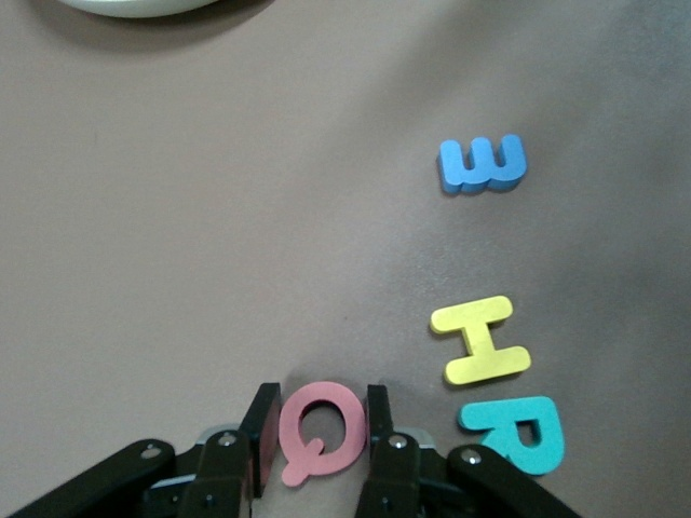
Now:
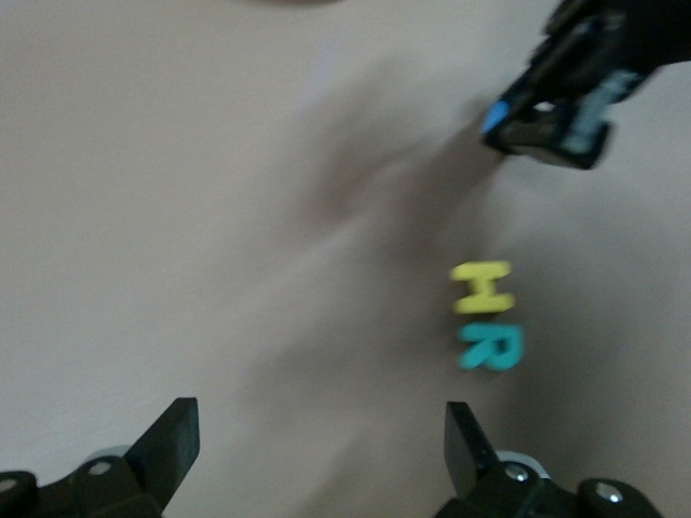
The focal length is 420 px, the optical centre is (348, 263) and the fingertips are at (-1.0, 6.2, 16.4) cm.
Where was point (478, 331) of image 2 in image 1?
[488, 410]
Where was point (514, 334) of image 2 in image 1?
[542, 410]
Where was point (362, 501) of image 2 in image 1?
out of view
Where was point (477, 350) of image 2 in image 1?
[493, 439]
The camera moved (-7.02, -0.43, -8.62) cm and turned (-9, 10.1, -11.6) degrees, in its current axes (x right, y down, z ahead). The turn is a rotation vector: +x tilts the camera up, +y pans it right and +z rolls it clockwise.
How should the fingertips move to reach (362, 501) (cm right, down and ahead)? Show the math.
In image 1: out of view, so can't triangulate
Depth by eye ≈ 22.4 cm
Right of the camera = (x - centre x) × depth / focal length = (362 - 348) × 22.4 / 420 = 0.7 cm
Down from the camera = (y - centre y) × depth / focal length = (501 - 263) × 22.4 / 420 = 12.7 cm
From the fingertips = (right, down, depth) - fingertips = (0.7, 12.7, 22.4) - (-1.0, 6.2, 16.4) = (1.7, 6.5, 6.0) cm
Would closing now pinch that exact spot? no
